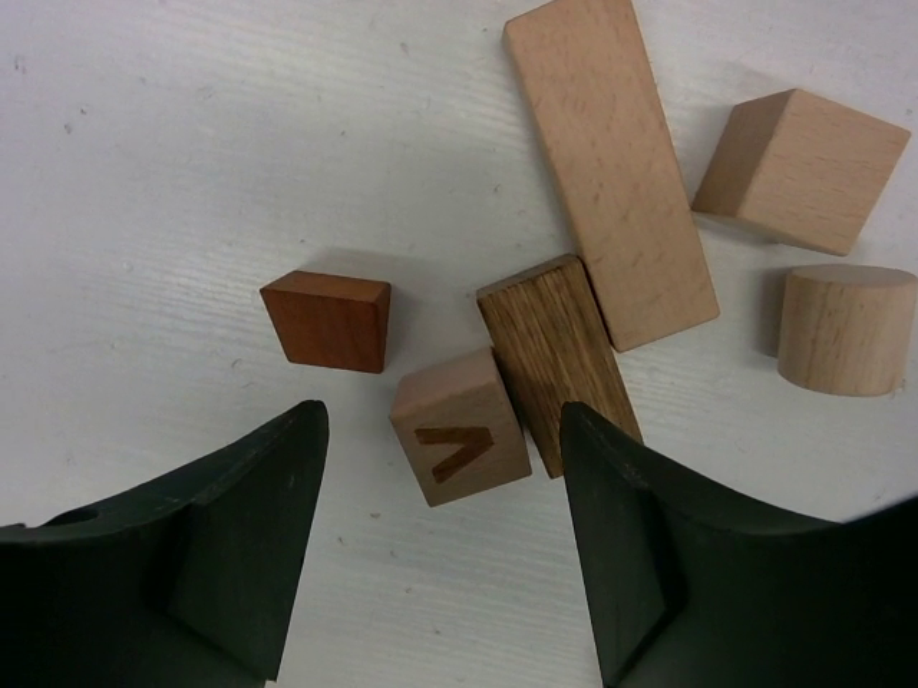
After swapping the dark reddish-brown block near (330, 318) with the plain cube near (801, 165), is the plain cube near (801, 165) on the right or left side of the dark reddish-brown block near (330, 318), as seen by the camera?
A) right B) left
B
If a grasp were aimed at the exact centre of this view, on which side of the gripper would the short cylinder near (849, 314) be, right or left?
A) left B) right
B
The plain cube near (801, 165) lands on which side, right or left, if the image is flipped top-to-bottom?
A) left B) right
B
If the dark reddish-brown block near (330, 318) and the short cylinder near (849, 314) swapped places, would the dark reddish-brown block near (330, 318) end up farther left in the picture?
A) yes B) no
B
